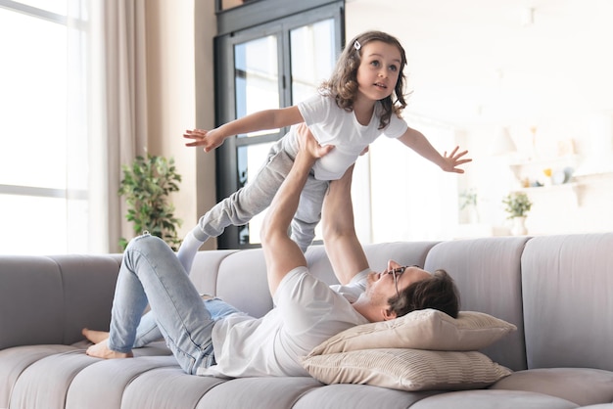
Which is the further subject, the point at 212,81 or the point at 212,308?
the point at 212,81

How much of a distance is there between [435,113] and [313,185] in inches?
285

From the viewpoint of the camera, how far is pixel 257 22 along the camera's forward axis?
5629 millimetres

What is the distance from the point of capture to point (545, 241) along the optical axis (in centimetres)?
206

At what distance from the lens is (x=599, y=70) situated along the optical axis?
300 inches

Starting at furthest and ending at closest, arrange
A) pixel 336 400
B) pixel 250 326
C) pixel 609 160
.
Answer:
1. pixel 609 160
2. pixel 250 326
3. pixel 336 400

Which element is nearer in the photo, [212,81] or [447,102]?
[212,81]

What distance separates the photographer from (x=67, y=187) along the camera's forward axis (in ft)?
17.5

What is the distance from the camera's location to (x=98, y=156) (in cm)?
548

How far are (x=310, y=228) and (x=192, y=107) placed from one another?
3361 mm

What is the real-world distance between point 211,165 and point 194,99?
1.78ft

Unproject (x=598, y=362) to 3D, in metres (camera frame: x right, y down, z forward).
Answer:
(0.76, 0.41, 1.88)

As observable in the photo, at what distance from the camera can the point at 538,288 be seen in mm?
2018

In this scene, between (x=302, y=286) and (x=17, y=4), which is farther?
(x=17, y=4)

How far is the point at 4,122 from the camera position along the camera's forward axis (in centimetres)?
509

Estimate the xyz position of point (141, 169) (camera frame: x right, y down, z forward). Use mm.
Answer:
(-1249, -263, 5465)

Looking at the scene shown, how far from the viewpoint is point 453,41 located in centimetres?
657

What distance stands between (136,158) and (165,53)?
92 cm

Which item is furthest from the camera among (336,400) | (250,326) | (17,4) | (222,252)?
(17,4)

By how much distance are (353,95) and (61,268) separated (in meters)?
1.42

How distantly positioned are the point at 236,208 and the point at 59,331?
94 cm

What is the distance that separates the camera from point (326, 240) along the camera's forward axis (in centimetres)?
244

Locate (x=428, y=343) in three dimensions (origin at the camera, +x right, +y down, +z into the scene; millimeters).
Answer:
(285, 326, 1689)
